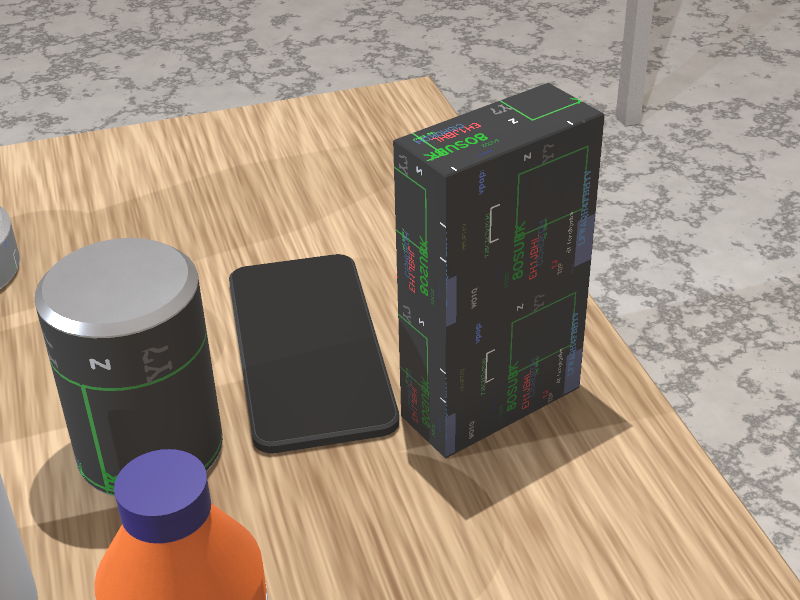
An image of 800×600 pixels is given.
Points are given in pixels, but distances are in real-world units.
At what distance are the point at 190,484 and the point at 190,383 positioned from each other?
0.173m

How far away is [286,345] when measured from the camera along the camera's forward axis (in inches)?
26.20

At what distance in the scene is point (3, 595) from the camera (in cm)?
49.8

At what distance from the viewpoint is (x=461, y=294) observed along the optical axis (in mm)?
546

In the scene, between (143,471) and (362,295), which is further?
(362,295)

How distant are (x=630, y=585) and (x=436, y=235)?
7.09 inches

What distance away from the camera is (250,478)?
596 mm

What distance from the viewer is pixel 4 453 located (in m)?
0.614

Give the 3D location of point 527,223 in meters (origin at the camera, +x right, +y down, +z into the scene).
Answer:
(0.059, -0.035, 0.549)

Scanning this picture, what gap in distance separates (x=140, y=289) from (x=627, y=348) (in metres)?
0.279

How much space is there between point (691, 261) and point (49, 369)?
4.672 feet

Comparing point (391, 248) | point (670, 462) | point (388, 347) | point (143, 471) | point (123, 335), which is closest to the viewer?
point (143, 471)

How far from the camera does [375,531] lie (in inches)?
22.31

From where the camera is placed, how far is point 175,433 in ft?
1.853

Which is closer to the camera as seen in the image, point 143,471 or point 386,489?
point 143,471

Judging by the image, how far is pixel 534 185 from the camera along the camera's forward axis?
0.538 m

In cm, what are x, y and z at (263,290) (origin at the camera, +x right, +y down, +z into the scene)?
(-8.1, -0.6, 70.7)

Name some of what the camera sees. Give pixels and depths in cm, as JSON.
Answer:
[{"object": "box", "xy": [494, 262], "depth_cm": 54.9}, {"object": "can", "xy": [129, 355], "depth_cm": 52.7}]
